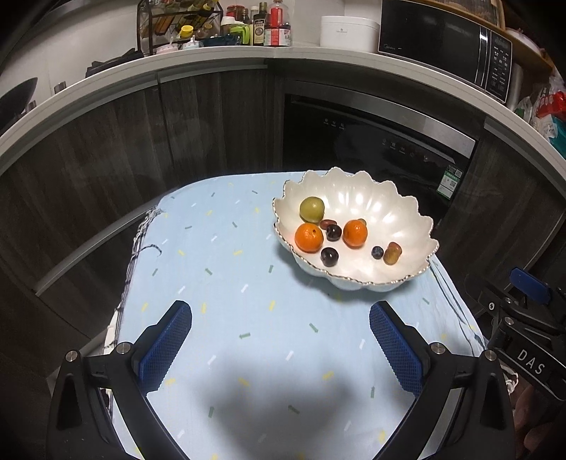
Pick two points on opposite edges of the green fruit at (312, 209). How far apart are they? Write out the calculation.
Physical size: about 4.5 cm
Opposite edges: (299, 207), (324, 212)
Size in pixels = sqrt((324 - 299)^2 + (212 - 207)^2) = 25 px
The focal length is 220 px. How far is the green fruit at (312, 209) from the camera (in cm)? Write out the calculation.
Distance from the camera = focal length * physical size / size in pixels = 220 * 4.5 / 25 = 39.6 cm
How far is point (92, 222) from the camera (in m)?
0.410
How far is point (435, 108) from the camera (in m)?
0.328
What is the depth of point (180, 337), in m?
0.092
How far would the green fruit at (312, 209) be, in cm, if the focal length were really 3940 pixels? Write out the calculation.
Distance from the camera = focal length * physical size / size in pixels = 3940 * 4.5 / 25 = 709.2 cm
